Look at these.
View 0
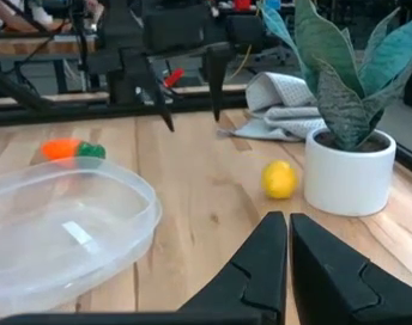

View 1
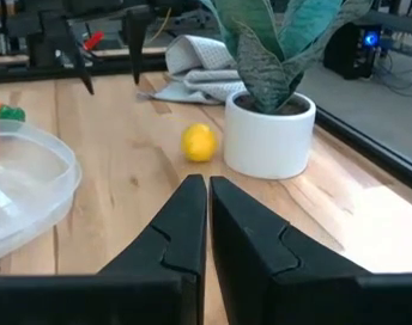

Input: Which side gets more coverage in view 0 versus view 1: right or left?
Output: left
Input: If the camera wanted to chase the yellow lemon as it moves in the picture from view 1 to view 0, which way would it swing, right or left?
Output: right
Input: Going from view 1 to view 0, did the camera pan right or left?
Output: left
